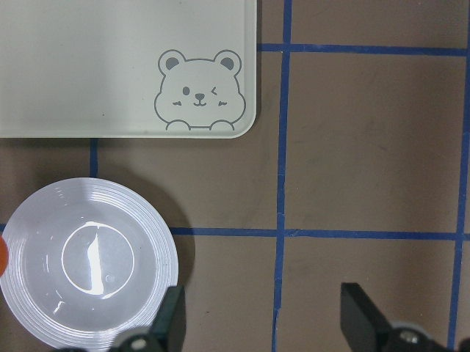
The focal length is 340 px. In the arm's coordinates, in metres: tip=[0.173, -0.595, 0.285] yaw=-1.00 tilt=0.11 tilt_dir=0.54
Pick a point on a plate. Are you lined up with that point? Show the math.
Plate: at (92, 268)
Spot straight below the gripper: (246, 219)
Offset right in the image ≈ -0.203 m
Offset up in the image ≈ -0.060 m
Image right, in the arm's axes = (cos(yaw), sin(yaw)) = (cos(-1.00), sin(-1.00)) = (0.540, -0.841)
Image up, in the arm's axes = (-sin(yaw), cos(yaw)) = (0.841, 0.540)
Move = offset right × image right + offset up × image up = -0.203 × (0.540, -0.841) + (-0.060) × (0.841, 0.540) = (-0.160, 0.138) m
Target = tip + move = (0.173, -0.595) + (-0.160, 0.138) = (0.013, -0.457) m
Length of the move = √((-0.160)² + 0.138²) = 0.211 m
Lined up (within 0.02 m)? 0.211 ≥ 0.02, so no
